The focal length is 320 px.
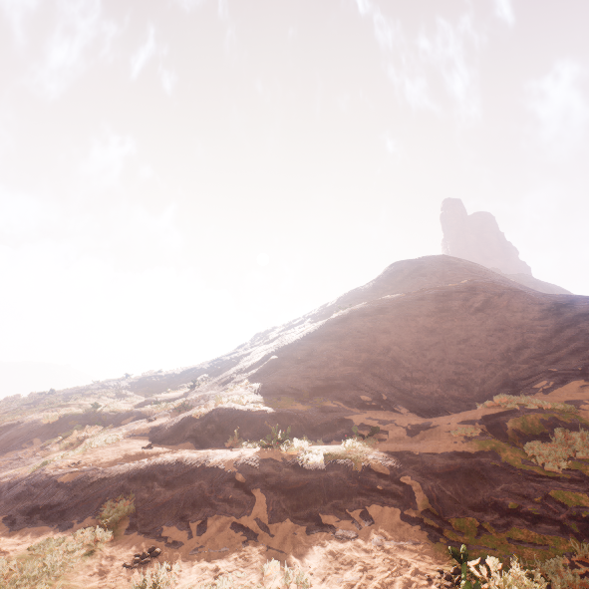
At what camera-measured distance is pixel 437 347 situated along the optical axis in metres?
15.0

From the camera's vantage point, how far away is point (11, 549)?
6.56 meters

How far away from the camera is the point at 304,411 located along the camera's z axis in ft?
36.6

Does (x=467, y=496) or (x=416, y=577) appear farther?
(x=467, y=496)

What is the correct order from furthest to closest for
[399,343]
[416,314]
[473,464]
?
1. [416,314]
2. [399,343]
3. [473,464]

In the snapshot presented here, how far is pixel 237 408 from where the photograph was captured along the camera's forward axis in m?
11.3

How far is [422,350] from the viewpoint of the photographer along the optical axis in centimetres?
1497

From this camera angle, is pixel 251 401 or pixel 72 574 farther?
pixel 251 401

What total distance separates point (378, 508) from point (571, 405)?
252 inches

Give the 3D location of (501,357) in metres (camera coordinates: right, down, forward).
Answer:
(8.88, 2.71, 13.53)

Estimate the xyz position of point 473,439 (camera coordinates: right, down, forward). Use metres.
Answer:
(4.01, 3.24, 7.13)

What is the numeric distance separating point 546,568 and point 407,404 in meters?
8.08

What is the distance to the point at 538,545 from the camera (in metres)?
4.54

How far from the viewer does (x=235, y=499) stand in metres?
6.56

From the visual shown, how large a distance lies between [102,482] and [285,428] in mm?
5085

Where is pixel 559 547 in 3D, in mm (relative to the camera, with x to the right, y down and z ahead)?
(3662, 3497, 4421)

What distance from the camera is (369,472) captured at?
21.7 feet

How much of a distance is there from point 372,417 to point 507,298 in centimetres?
1088

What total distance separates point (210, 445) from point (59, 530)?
4081mm

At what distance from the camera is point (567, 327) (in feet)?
43.3

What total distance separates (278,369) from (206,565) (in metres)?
10.9

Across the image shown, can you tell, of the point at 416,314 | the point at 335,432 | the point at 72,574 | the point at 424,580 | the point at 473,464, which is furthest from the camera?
the point at 416,314
